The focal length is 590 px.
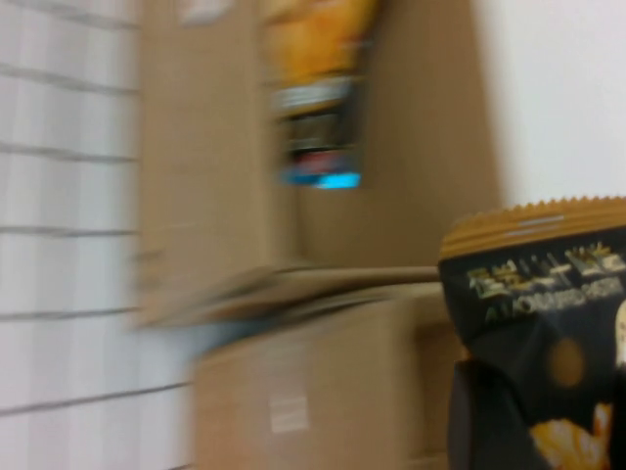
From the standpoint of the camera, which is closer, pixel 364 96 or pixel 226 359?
pixel 226 359

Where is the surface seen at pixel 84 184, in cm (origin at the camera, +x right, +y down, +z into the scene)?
(-13.1, -3.4, 35.3)

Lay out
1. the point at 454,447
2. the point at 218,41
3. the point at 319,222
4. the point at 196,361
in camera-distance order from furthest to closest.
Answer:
the point at 319,222 → the point at 196,361 → the point at 218,41 → the point at 454,447

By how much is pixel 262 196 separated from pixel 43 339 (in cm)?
14.7

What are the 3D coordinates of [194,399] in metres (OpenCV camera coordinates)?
(-0.068, 0.097, 0.362)

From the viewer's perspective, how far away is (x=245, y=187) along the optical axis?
28.7cm

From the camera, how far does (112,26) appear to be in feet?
1.278

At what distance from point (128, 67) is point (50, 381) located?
0.204 metres

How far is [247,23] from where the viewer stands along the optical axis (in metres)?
0.281

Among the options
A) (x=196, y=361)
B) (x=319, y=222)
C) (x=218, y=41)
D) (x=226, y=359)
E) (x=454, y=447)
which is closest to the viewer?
(x=454, y=447)

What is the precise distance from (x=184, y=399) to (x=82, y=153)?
0.530ft

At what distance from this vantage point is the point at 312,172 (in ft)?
1.460

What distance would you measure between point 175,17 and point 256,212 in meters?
0.136

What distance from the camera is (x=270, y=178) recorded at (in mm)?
274

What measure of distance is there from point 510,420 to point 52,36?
361 mm

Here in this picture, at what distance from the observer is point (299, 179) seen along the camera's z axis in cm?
43.8

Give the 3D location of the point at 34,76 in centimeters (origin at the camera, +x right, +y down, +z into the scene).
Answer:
(-15.8, -9.7, 34.8)

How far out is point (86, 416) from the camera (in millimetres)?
323

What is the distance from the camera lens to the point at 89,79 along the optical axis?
1.217ft

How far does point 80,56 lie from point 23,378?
19.7cm

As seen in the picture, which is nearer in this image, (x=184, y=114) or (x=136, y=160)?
(x=184, y=114)

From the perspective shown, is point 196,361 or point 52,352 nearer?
point 52,352

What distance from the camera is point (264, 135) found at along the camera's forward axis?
0.273 meters
